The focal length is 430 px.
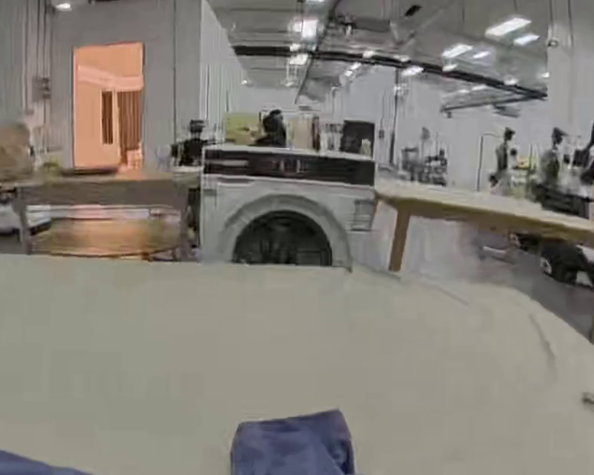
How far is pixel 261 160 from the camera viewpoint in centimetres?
140.7

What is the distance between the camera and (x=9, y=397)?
1.302ft

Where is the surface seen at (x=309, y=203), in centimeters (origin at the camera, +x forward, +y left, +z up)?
(144.2, -4.3, 11.4)

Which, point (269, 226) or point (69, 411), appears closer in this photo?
point (69, 411)

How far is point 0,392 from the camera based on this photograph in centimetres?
40.3

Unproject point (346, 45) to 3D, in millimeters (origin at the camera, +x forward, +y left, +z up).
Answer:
(7826, -1046, 3618)

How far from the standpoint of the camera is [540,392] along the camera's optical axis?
56.7cm

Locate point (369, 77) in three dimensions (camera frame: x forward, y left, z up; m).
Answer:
(7.711, -1.408, 2.929)

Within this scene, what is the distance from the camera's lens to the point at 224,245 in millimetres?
1468

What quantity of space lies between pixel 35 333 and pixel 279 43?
8032mm

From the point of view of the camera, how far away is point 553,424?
0.489 m

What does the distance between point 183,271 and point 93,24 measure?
623.1 centimetres

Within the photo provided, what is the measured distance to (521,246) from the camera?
4931mm

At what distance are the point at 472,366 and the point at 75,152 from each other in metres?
6.697

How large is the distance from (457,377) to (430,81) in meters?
7.970

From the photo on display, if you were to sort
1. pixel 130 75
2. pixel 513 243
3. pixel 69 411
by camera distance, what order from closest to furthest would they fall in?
pixel 69 411 → pixel 513 243 → pixel 130 75

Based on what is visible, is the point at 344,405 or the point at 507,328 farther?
the point at 507,328

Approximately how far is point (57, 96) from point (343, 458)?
22.392 ft

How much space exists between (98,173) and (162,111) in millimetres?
4819

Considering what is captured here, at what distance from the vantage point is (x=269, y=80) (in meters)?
7.784

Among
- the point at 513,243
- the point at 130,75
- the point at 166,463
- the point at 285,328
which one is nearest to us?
the point at 166,463

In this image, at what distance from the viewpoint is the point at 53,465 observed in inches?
12.11

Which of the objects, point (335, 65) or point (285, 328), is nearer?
point (285, 328)
